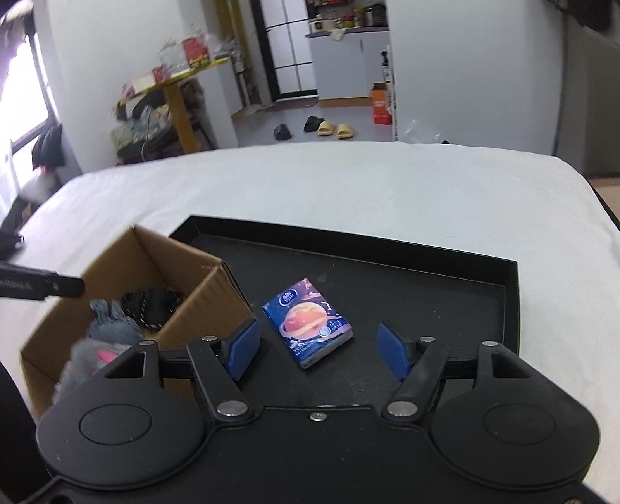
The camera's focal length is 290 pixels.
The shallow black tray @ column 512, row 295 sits 21.4 cm from the camera.
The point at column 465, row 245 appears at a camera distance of 30.9 cm.
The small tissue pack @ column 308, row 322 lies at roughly 23.5 cm from the camera.
